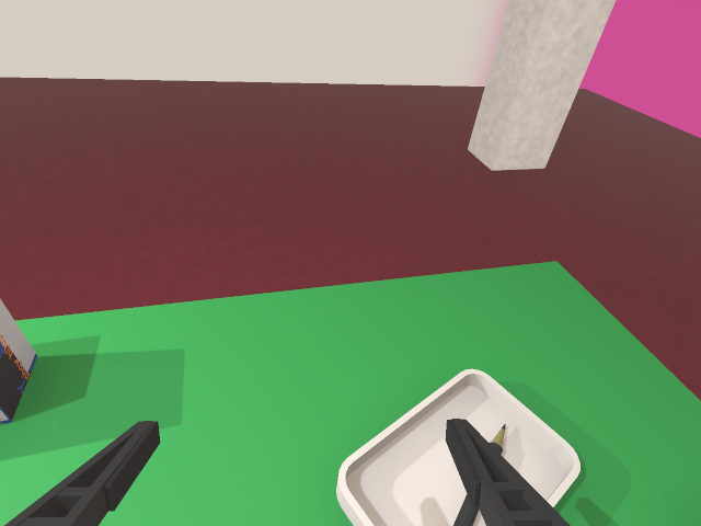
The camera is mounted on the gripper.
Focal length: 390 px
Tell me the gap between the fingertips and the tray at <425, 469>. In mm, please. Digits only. 205
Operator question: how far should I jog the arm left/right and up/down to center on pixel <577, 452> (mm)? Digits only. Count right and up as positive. 196, -135
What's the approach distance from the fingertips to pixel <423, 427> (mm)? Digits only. 168
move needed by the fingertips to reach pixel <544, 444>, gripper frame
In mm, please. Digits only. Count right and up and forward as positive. 168, -127, 158
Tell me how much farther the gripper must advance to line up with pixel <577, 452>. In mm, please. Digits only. 159
